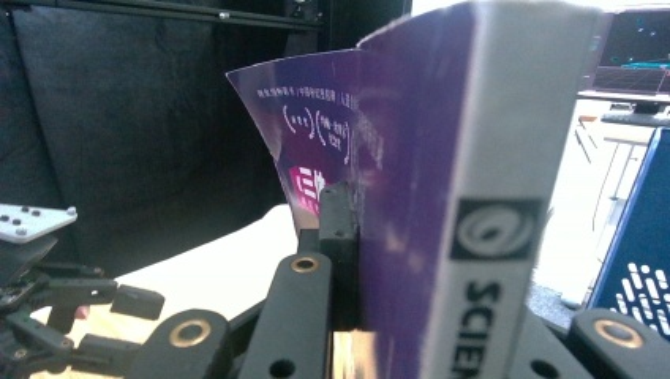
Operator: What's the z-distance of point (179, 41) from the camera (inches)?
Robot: 45.3
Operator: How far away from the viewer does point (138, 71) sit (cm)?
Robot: 108.9
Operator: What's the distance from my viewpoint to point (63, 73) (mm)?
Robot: 966
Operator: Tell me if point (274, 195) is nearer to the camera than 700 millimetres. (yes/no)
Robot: No
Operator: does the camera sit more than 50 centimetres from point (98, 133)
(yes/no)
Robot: Yes
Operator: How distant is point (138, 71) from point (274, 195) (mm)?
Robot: 816
